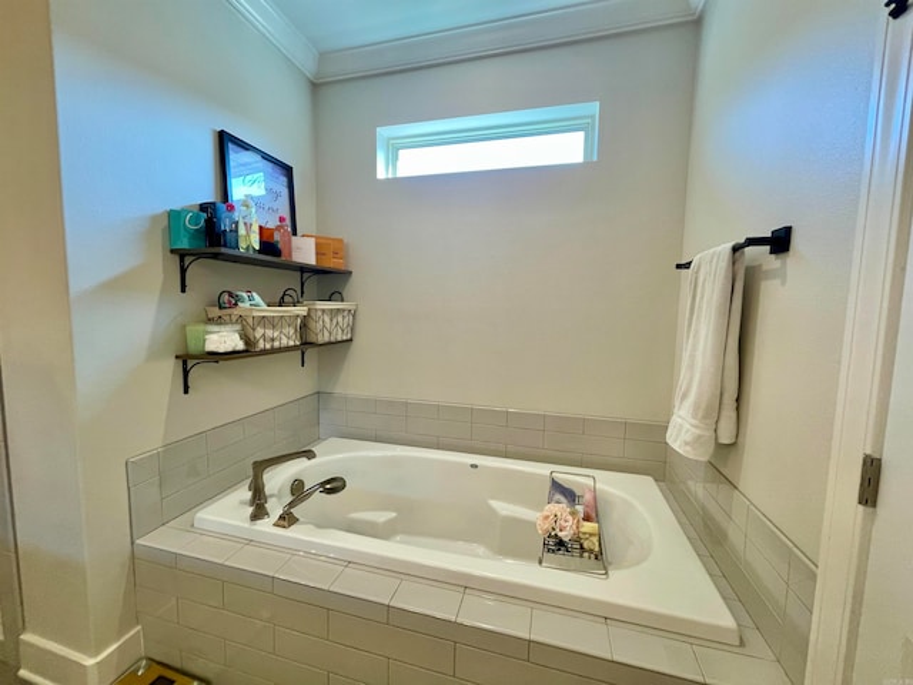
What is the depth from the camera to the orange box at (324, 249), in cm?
194.4
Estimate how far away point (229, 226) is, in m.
1.36
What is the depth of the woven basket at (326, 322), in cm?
188.2
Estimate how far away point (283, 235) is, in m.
1.69
